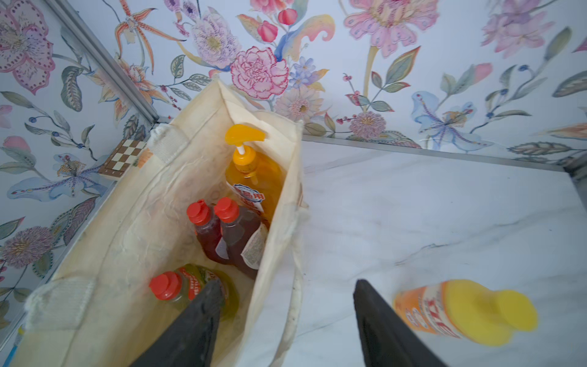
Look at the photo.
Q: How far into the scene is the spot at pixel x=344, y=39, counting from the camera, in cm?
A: Maybe 40.2 centimeters.
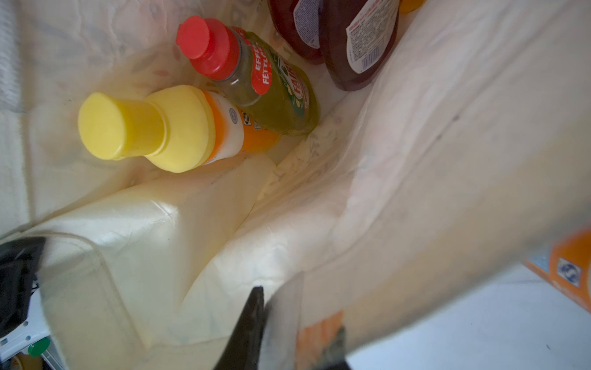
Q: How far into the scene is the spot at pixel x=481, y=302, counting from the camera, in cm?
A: Maybe 27.6 centimeters.
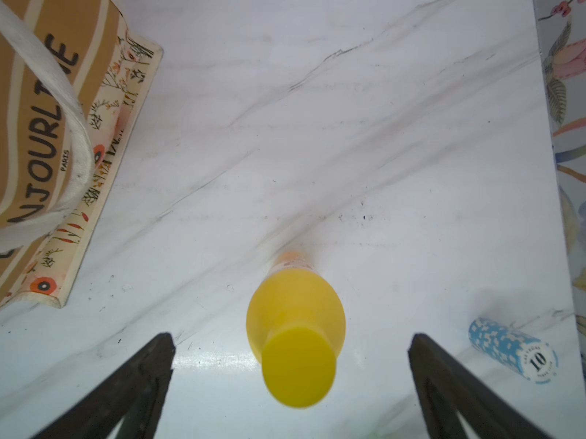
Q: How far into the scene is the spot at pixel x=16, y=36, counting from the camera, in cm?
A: Maybe 15.3 centimeters.
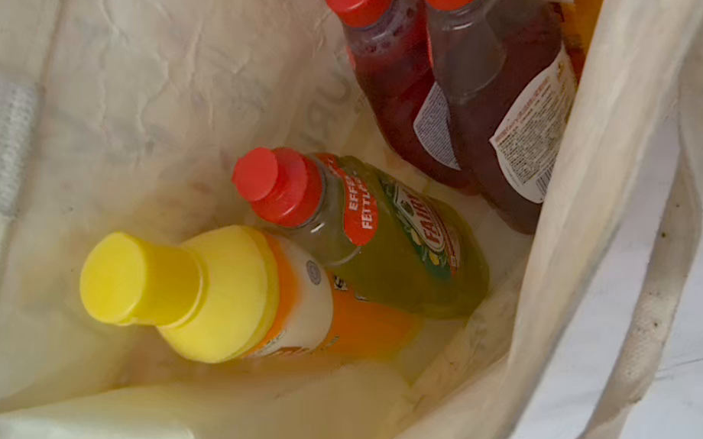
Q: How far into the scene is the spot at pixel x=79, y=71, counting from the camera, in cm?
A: Maybe 18.8 centimeters.
